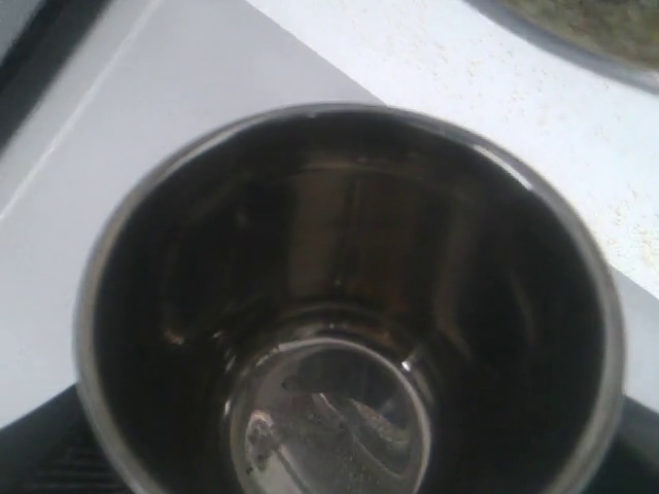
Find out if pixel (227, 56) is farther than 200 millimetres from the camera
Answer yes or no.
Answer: Yes.
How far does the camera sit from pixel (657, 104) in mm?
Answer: 251 millimetres.
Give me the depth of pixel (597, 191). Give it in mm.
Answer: 310 millimetres.
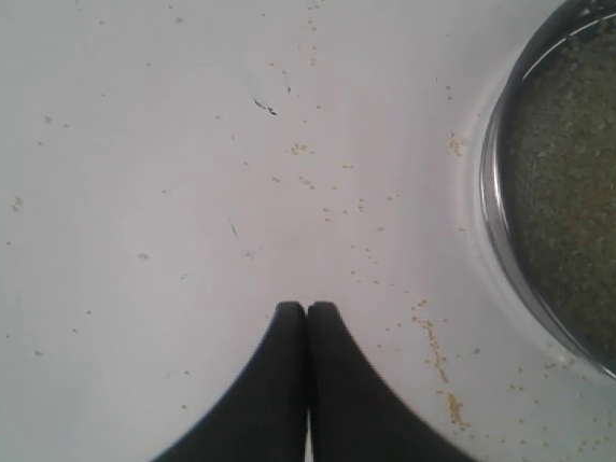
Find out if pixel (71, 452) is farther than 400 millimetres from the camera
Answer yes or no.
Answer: No.
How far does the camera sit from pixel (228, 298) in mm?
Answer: 275 millimetres.
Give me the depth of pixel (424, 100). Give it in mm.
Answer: 284 millimetres.
